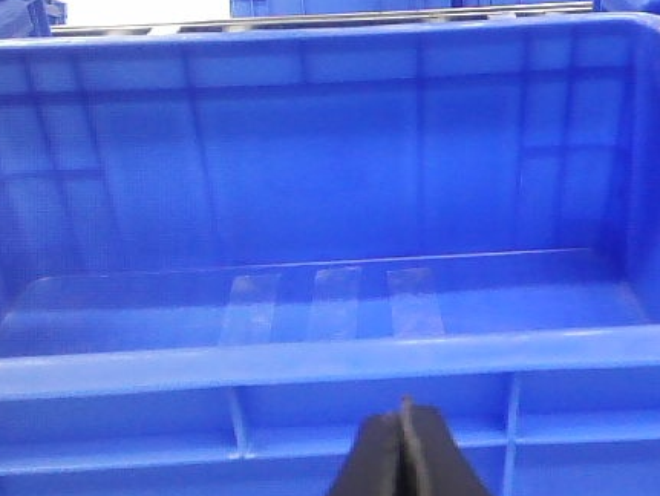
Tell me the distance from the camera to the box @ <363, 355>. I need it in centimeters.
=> 17.6
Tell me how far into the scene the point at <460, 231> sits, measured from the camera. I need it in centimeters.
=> 50.4
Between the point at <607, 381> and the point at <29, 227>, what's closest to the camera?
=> point at <607, 381>
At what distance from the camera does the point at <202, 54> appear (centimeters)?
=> 45.1
